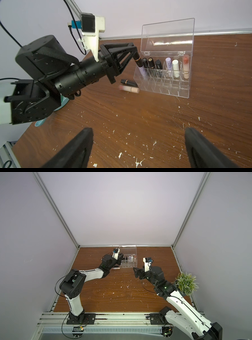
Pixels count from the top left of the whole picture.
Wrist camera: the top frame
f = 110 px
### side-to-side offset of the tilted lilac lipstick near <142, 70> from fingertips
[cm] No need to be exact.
3 centimeters right

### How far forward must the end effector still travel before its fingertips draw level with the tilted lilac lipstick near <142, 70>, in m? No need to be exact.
About 0.30 meters

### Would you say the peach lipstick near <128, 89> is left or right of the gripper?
Left

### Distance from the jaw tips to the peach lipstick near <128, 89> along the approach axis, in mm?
About 307 millimeters

